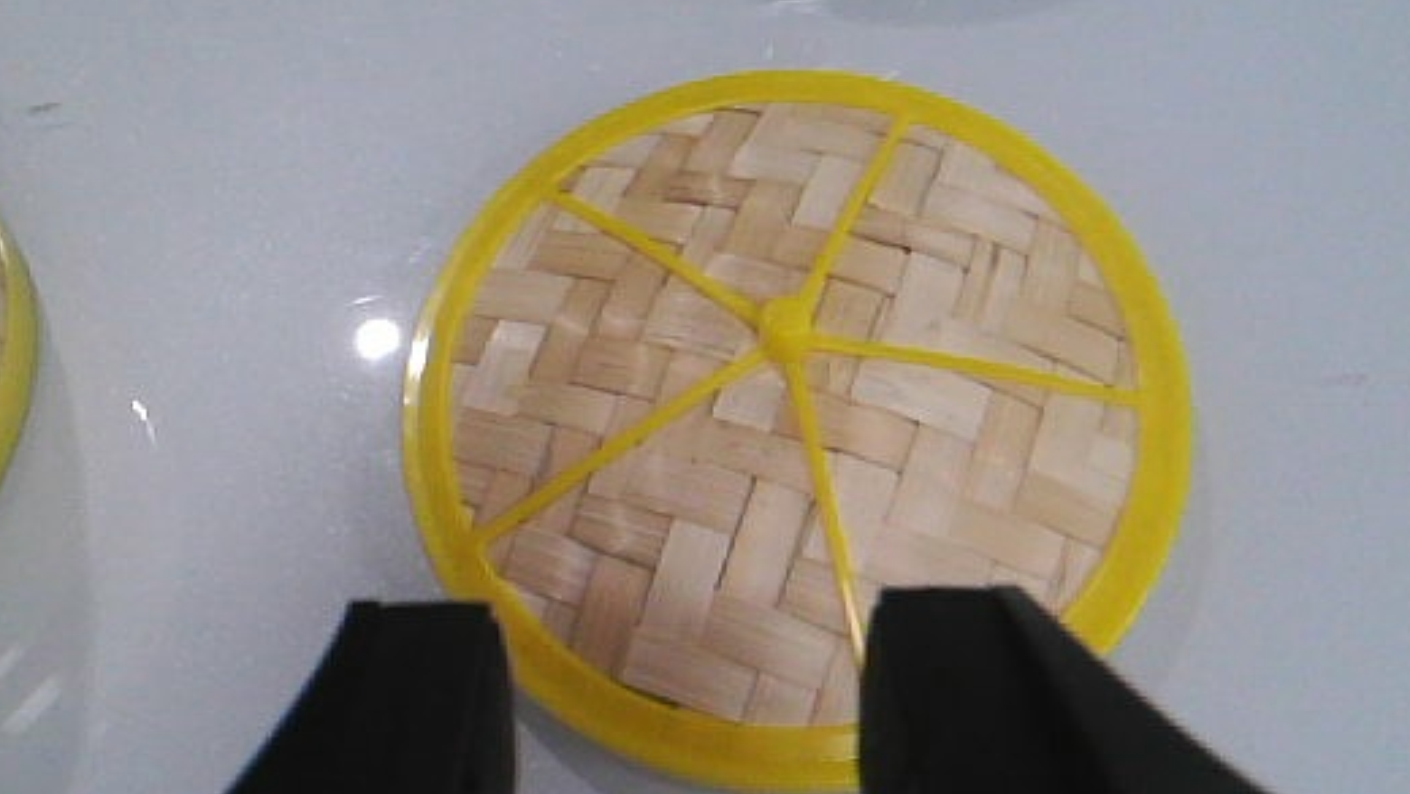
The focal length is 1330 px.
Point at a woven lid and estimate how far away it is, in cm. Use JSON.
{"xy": [793, 348], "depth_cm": 36.0}
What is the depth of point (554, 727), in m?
0.354
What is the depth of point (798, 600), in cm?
33.8
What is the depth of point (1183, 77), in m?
0.446
